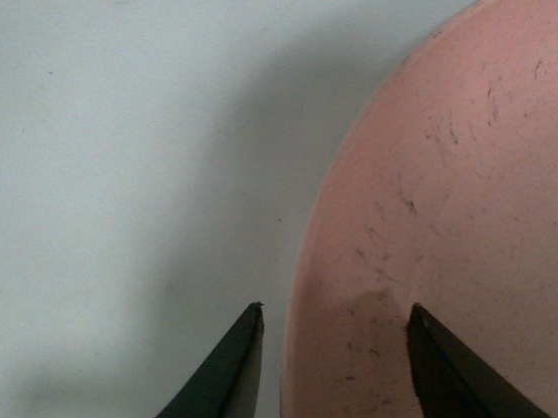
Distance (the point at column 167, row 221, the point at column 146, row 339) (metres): 0.03
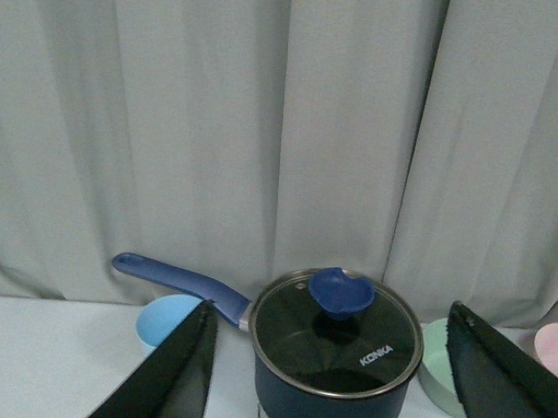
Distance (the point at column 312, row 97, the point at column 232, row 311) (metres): 0.23
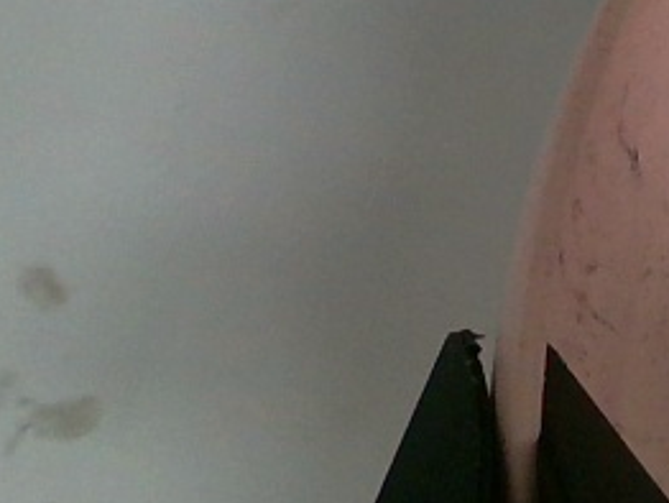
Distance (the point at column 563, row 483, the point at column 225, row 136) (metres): 0.19
